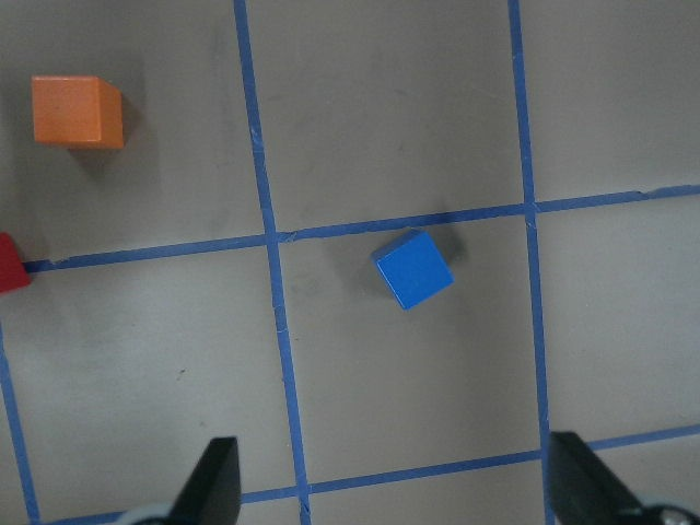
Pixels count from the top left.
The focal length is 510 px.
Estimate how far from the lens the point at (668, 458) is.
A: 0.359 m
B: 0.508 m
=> B
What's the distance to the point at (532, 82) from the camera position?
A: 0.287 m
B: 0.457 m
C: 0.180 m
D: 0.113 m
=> B
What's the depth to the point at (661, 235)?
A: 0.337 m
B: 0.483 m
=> B
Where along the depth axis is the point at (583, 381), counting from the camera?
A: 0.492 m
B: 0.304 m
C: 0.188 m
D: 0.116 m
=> A
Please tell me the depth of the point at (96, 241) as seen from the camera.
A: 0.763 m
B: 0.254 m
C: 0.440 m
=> C
